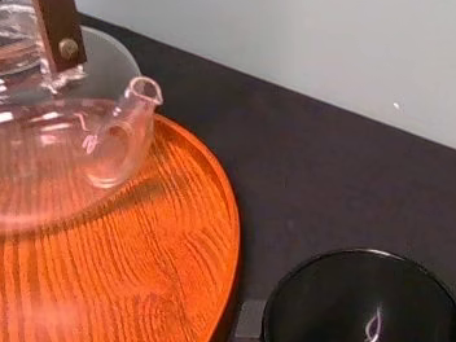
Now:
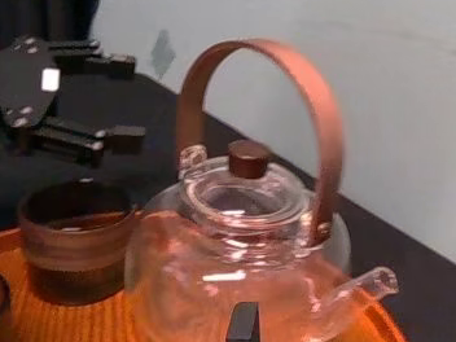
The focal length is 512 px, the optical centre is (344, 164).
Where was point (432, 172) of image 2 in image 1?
[264, 1]
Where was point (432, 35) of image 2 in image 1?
out of view
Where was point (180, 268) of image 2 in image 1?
out of view
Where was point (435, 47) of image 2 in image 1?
out of view
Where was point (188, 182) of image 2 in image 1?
out of view
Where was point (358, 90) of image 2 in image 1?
out of view
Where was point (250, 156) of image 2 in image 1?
out of view
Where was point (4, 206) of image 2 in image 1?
out of view
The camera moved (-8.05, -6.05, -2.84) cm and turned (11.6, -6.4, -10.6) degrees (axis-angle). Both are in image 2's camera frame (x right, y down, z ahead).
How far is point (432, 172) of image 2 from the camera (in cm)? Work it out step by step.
Same point in image 1: (264, 1)
Lens distortion: small
Corrected for the turn = (264, 1) rotated by (-11.6, 6.4, 10.6) degrees = (344, 104)
Parallax in x = 344 - 432 = -88 px
Pixels from centre = 344 - 344 = 0 px
Depth = (focal length · move right - pixels from centre · move ahead) / parallax = (512 · (-8.05) - 0 · (-2.84)) / (-88) = (-4121.6 - 0) / (-88) = -4121.6 / (-88) = 46.8 cm
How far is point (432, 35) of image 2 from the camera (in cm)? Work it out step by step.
Same point in image 1: out of view, so can't triangulate
Depth ≈ 45.0 cm
